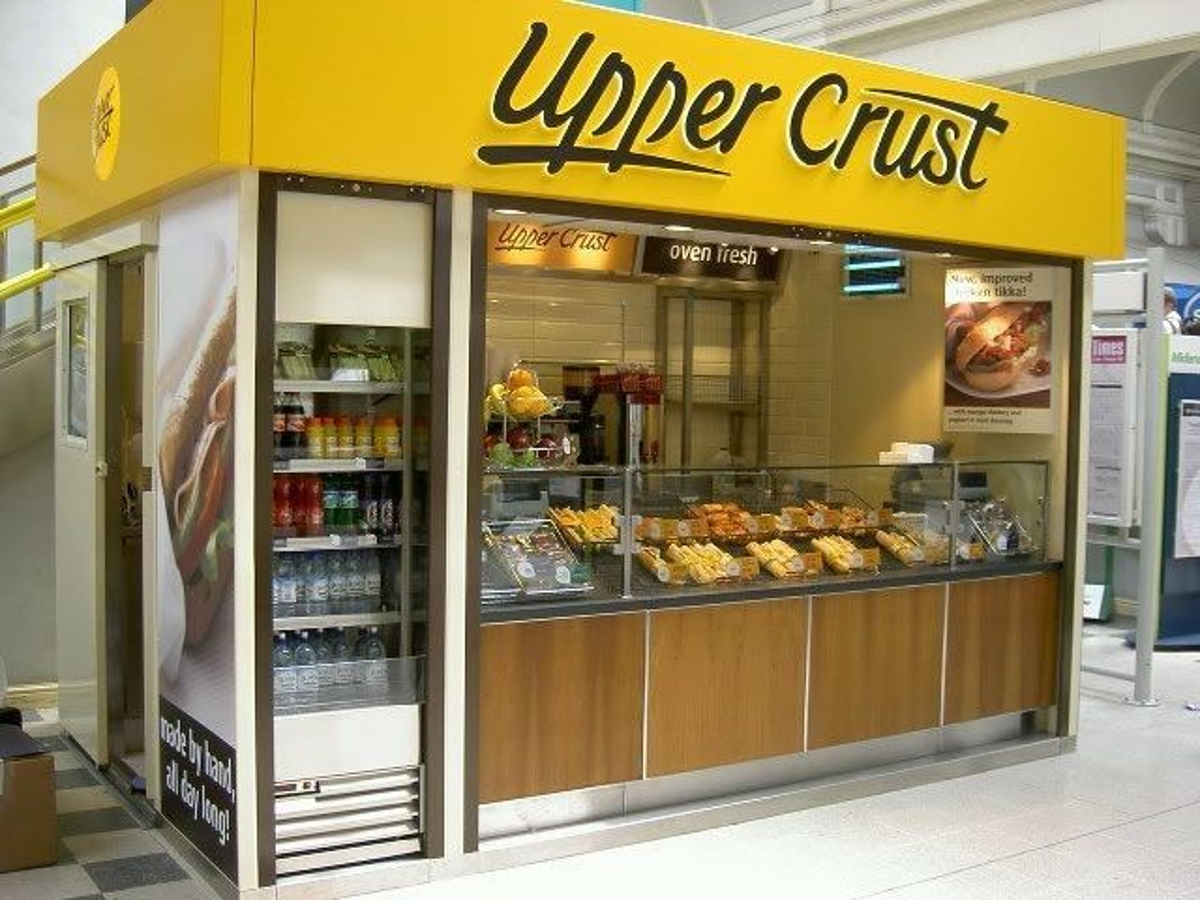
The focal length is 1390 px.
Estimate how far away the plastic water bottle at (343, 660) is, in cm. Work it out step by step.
Edges: (342, 628), (344, 686)
Actual size ~ 19.9 cm
Apparent size = sqrt((344 - 342)**2 + (686 - 628)**2) = 58 px
Depth = focal length * actual size / apparent size = 1390 * 19.9 / 58 = 476.9 cm
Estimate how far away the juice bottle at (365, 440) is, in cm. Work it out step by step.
Edges: (365, 417), (363, 458)
Actual size ~ 14.3 cm
Apparent size = sqrt((365 - 363)**2 + (458 - 417)**2) = 41 px
Depth = focal length * actual size / apparent size = 1390 * 14.3 / 41 = 484.8 cm
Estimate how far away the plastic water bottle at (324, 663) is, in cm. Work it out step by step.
Edges: (323, 630), (326, 688)
Actual size ~ 19.9 cm
Apparent size = sqrt((326 - 323)**2 + (688 - 630)**2) = 58 px
Depth = focal length * actual size / apparent size = 1390 * 19.9 / 58 = 476.9 cm
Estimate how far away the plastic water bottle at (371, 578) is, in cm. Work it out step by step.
Edges: (371, 552), (372, 611)
Actual size ~ 20.9 cm
Apparent size = sqrt((372 - 371)**2 + (611 - 552)**2) = 59 px
Depth = focal length * actual size / apparent size = 1390 * 20.9 / 59 = 492.4 cm
